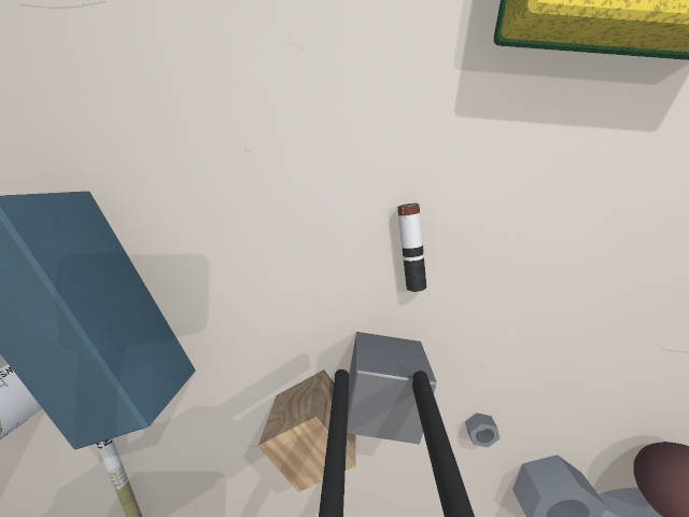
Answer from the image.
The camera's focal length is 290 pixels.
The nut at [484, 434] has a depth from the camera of 0.18 metres.
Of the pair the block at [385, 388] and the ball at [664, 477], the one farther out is the ball.
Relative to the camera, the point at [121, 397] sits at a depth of 0.13 metres.
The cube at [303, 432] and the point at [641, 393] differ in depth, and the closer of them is the cube at [303, 432].
